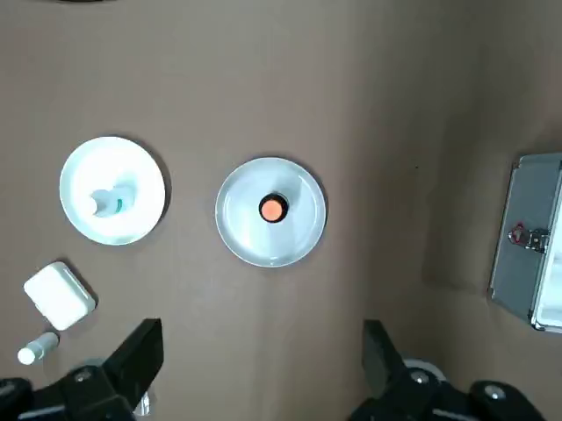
Does the gray plate near x=238, y=227 span more than 0.08m in width? Return JSON. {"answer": true}
So if the iodophor near x=273, y=207 were to go to where the gray plate near x=238, y=227 is, what's that move in the camera's left/right, up/down and forward/back? I need it in m. Count right and up and forward as positive. Return JSON. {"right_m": -0.063, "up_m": -0.032, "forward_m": 0.103}
